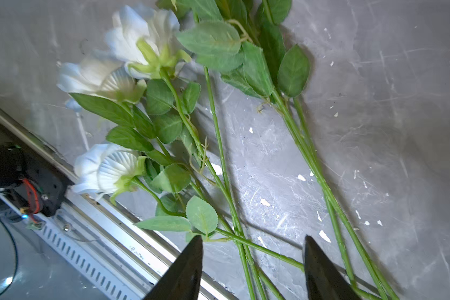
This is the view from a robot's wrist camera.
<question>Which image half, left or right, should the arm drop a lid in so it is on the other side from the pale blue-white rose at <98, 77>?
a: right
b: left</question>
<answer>a</answer>
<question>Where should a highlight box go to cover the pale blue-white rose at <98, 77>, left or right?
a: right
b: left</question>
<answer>b</answer>
